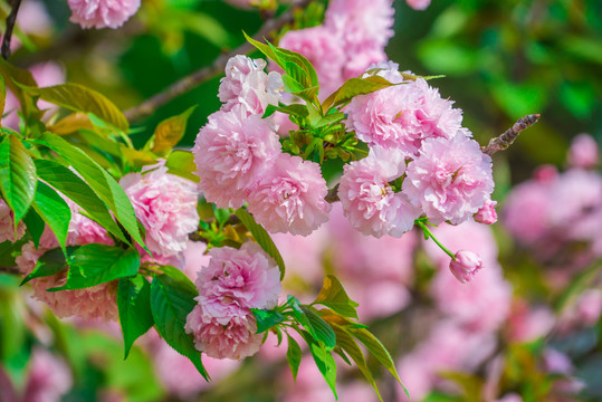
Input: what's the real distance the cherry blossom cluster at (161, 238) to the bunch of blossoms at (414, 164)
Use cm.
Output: ~15.3 cm.
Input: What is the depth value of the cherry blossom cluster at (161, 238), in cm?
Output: ~54.9 cm.
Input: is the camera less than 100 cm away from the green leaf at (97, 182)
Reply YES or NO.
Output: YES.
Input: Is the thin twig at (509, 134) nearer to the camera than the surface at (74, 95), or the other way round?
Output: The thin twig at (509, 134).
